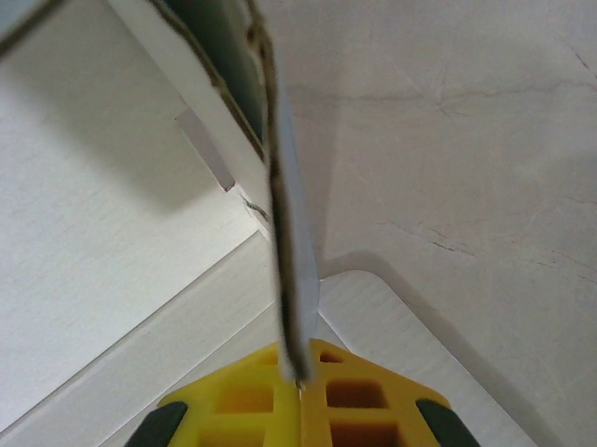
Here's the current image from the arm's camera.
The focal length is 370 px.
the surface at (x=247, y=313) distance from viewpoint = 0.149 metres
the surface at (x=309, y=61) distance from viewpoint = 0.195 metres
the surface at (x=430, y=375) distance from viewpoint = 0.131 metres
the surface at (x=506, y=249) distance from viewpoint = 0.143 metres
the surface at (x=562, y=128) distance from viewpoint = 0.158 metres
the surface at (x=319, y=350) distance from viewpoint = 0.084 metres
